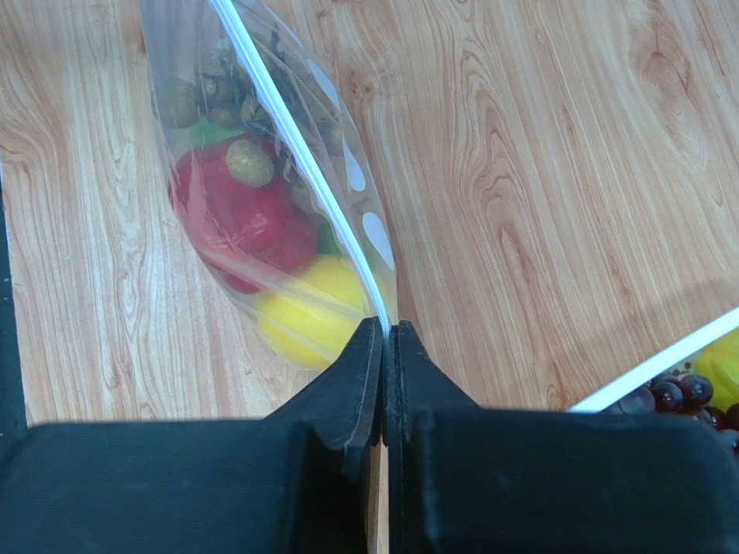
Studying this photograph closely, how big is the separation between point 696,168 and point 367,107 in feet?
0.95

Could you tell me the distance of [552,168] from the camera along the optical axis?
0.41 m

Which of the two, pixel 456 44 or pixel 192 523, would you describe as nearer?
pixel 192 523

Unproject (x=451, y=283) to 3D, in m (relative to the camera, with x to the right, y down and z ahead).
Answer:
(0.063, 0.005, 0.377)

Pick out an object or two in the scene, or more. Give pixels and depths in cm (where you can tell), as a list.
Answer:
- zip-top bag [174, 69]
- red pepper [239, 220]
- counter [591, 174]: 40.9 cm
- lemon [307, 318]

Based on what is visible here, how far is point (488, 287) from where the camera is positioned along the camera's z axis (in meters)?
0.38

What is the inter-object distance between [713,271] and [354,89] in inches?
13.08

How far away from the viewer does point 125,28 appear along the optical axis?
1.303 ft

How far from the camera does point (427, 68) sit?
0.41 metres

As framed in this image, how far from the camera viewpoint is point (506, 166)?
1.321 feet

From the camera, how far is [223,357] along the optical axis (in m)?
0.35

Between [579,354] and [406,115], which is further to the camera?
[406,115]

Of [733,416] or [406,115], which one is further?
[406,115]

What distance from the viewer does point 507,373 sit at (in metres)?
0.37

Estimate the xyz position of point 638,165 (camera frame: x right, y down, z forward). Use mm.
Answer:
(230, -95, 415)

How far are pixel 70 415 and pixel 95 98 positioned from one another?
0.769ft

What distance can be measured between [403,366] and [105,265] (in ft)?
1.05

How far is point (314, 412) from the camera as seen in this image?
0.08m
